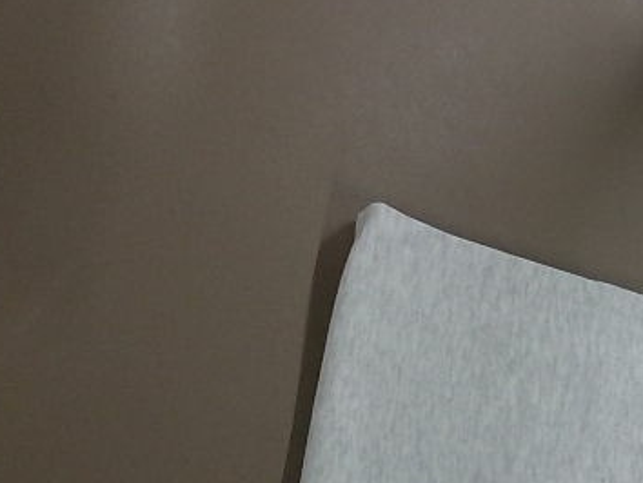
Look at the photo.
depth from camera for the surface at <435, 198>
(Unit: millimetres) Digits only.
367
The surface at <11, 358> is how far from the camera? (Unit: millimetres) Digits only.
281
I want to know how far the surface at <240, 37> is from the camera. (Unit: millimetres) Digits only.
348
How far away from the viewer does the surface at <338, 142> sit? (Unit: millimetres) Digits only.
354
Tell me how far into the scene the surface at <322, 347> sits, measured from the camera. (Unit: millimetres) Digits only.
326
What's the depth of the surface at <442, 315> in this frame? (Unit: millimetres) Digits only.
349
How far off is the surface at <634, 382> from whoever took this picture? (Unit: millimetres) Digits only.
382
